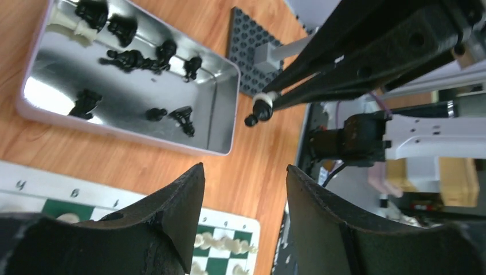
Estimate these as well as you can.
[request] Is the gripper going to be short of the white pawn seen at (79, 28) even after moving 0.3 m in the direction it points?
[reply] no
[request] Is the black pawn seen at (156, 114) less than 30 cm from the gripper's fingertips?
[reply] yes
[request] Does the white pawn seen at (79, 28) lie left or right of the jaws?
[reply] left
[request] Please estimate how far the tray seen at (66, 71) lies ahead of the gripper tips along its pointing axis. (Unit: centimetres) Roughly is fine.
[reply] 10 cm
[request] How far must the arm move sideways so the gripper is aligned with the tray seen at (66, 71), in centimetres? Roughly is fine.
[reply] 16 cm left
